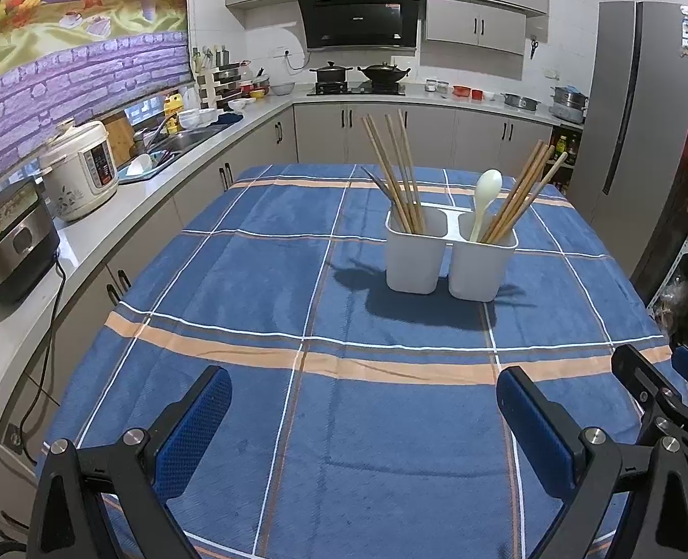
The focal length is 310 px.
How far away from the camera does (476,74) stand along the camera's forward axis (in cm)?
202.8

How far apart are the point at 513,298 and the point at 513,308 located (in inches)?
0.75

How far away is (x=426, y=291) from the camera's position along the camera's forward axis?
1.257 feet

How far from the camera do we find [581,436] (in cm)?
5.9

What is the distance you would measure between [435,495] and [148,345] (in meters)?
0.355

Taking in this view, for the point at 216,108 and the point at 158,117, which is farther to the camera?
the point at 216,108

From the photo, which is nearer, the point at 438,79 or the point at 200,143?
the point at 200,143

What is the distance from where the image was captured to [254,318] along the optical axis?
1.202 ft

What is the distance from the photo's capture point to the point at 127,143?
1130 mm

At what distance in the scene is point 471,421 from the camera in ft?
0.840

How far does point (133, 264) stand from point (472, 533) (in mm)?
926

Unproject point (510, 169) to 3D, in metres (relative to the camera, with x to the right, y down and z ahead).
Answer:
(1.271, -0.852, 2.057)

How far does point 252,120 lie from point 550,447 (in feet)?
5.593

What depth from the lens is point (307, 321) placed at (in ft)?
1.183

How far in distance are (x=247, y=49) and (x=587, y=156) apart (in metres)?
2.781

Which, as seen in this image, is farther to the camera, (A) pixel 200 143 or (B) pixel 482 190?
(A) pixel 200 143

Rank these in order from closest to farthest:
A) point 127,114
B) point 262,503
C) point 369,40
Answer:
1. point 262,503
2. point 127,114
3. point 369,40

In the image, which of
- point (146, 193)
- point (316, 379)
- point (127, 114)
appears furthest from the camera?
point (127, 114)

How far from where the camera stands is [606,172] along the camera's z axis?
123.9 centimetres

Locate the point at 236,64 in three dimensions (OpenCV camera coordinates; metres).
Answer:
(-0.766, -1.464, 1.695)

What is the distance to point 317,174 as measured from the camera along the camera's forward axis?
2.278 feet

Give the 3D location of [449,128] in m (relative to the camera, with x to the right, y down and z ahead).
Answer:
(0.737, -1.076, 1.952)

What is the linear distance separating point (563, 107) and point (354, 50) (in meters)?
1.752
